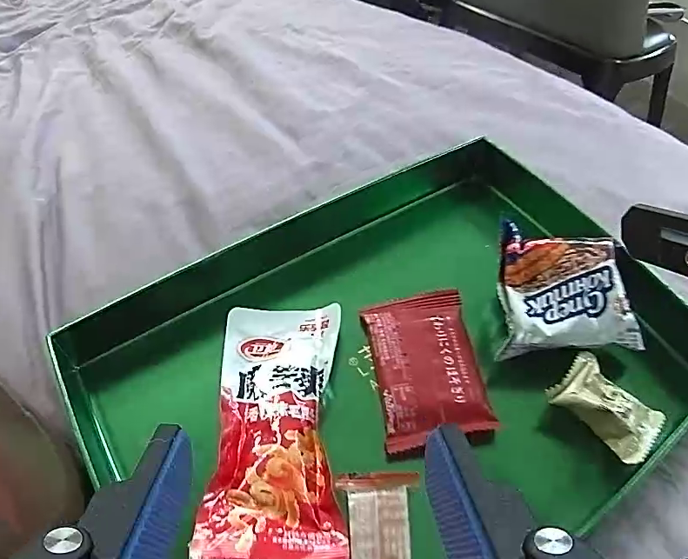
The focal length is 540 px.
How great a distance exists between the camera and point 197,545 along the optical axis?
189 millimetres

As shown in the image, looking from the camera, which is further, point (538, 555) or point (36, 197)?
point (36, 197)

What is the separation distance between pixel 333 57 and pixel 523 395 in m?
0.361

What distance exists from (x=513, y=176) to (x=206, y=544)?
0.281m

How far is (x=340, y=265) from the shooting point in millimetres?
311

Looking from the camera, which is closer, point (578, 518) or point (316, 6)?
point (578, 518)

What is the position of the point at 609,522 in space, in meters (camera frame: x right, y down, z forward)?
(0.122, 0.108, 0.202)

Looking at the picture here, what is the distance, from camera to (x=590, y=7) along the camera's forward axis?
0.772 m

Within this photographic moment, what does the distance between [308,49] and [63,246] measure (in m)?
0.310

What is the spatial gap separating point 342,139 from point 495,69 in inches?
7.64

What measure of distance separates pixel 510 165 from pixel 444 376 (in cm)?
15.9

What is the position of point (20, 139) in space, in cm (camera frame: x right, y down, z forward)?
(-28.0, -12.6, 39.4)

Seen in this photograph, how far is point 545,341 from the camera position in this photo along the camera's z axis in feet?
0.810

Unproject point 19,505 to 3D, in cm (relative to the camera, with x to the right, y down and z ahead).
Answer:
(-10.4, 7.3, 13.8)

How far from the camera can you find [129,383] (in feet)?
0.850

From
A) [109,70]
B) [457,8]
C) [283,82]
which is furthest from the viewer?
[457,8]

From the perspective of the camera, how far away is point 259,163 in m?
0.363

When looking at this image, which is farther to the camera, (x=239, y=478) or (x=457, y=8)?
(x=457, y=8)

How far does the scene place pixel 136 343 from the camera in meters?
0.275

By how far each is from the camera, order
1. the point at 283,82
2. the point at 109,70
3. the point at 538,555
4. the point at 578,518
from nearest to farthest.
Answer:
the point at 538,555 → the point at 578,518 → the point at 283,82 → the point at 109,70

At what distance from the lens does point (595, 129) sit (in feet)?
1.292

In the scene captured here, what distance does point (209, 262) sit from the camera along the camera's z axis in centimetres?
28.0

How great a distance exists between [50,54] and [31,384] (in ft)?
1.572
